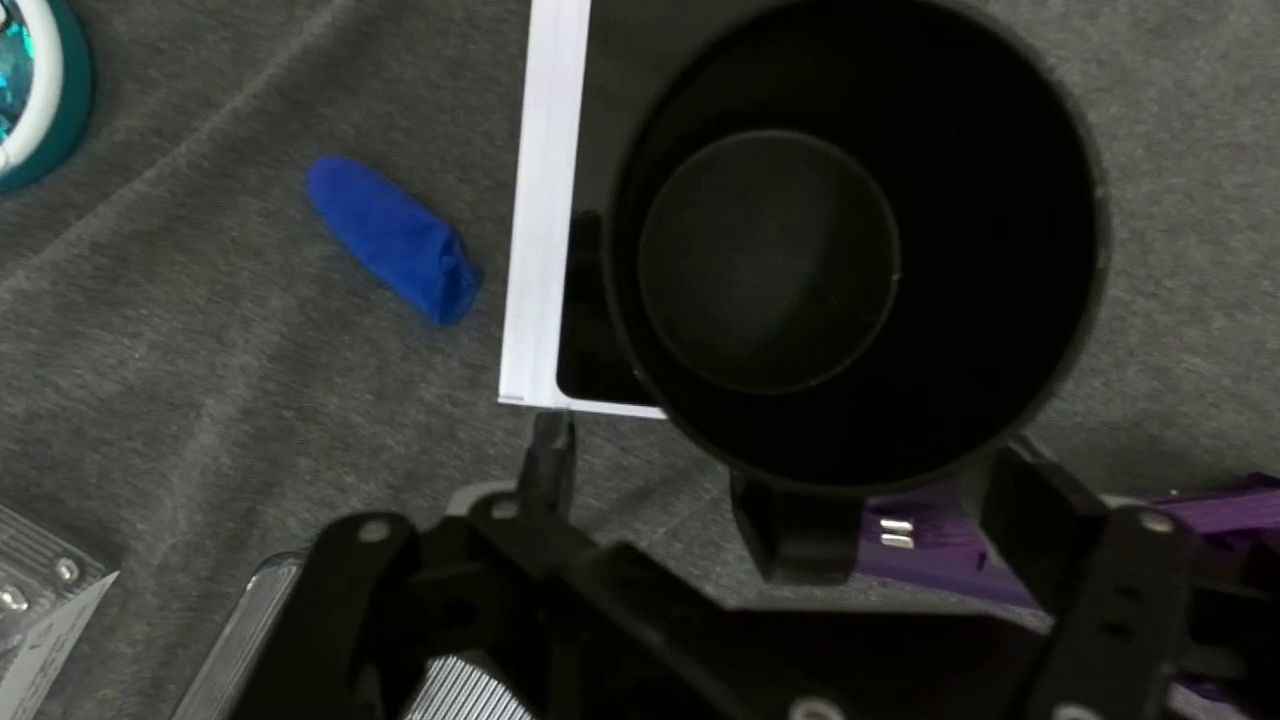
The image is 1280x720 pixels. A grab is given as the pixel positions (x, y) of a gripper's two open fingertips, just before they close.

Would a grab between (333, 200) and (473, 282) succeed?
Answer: No

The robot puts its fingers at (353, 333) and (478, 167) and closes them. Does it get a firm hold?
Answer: Yes

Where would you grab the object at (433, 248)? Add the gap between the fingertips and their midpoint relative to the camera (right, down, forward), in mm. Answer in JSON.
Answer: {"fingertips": [[354, 301], [454, 181]], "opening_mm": 52, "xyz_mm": [-78, -40, 240]}

